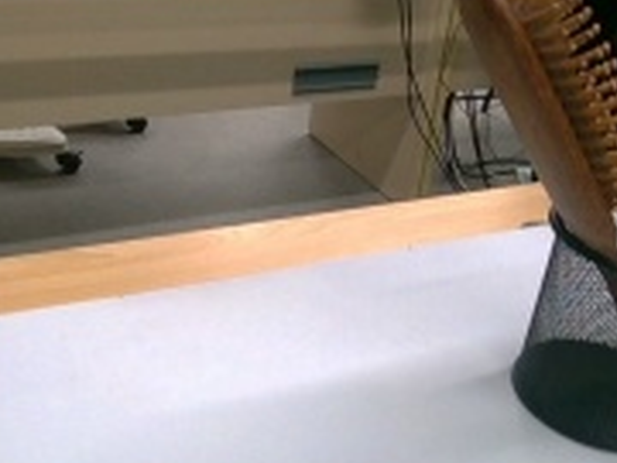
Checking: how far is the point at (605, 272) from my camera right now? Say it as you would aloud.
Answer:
Thirty-three centimetres
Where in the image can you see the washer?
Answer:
Washer not found
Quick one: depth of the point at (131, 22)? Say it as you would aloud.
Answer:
One hundred thirty-nine centimetres
